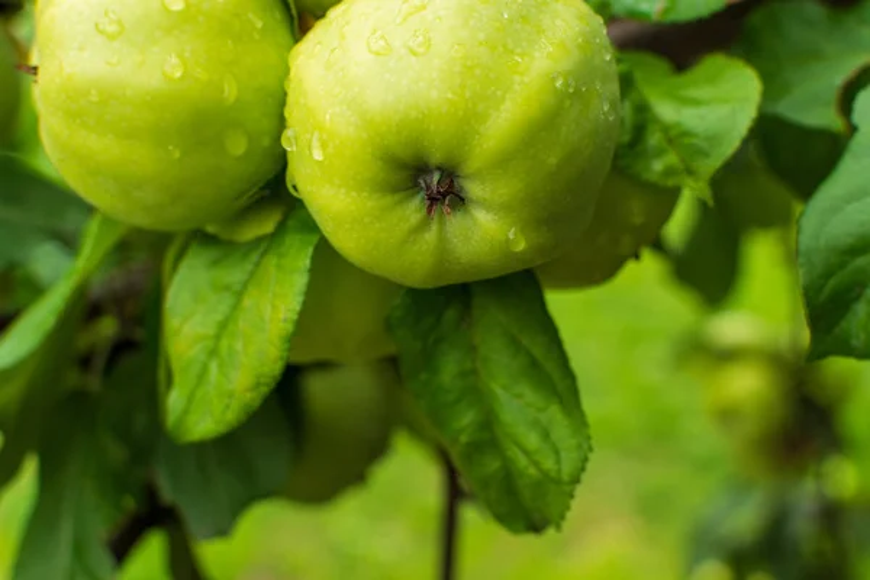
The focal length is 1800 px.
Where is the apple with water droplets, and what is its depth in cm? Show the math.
Position in the image: (342, 312)
Edge pixels: (337, 361), (347, 261)
Apparent span = sqrt((347 - 337)^2 + (361 - 261)^2) = 100 px
True span ≈ 2.4 cm
Distance from the camera = focal length * true span / apparent span = 1800 * 2.4 / 100 = 43.2 cm
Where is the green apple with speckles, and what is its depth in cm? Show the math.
Position in the image: (612, 234)
Edge pixels: (548, 287), (663, 187)
Apparent span = sqrt((663 - 548)^2 + (287 - 187)^2) = 152 px
True span ≈ 3.5 cm
Distance from the camera = focal length * true span / apparent span = 1800 * 3.5 / 152 = 41.4 cm
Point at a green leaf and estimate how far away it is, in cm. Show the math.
Position in the image: (498, 393)
Edge pixels: (448, 286), (558, 524)
Apparent span = sqrt((558 - 448)^2 + (524 - 286)^2) = 262 px
True span ≈ 6.0 cm
Distance from the camera = focal length * true span / apparent span = 1800 * 6.0 / 262 = 41.2 cm
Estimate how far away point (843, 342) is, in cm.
40.5
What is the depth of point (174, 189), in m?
0.40
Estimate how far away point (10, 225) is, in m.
0.56
